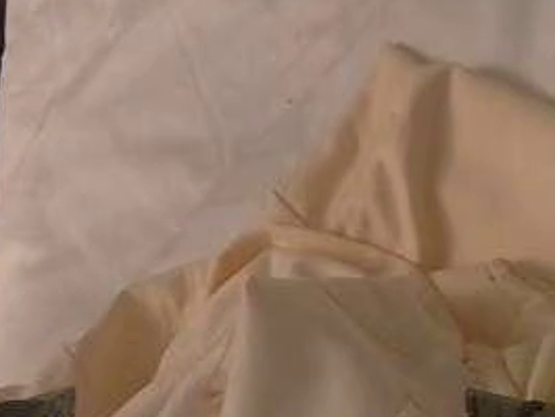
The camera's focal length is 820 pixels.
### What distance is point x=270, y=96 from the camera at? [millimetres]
~509 mm

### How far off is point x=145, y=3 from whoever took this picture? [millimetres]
~689 mm

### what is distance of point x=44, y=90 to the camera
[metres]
~0.89 m

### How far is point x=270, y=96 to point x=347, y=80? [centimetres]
~7 cm

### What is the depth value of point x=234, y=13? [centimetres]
~57 cm

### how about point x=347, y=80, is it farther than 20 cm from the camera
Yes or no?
yes

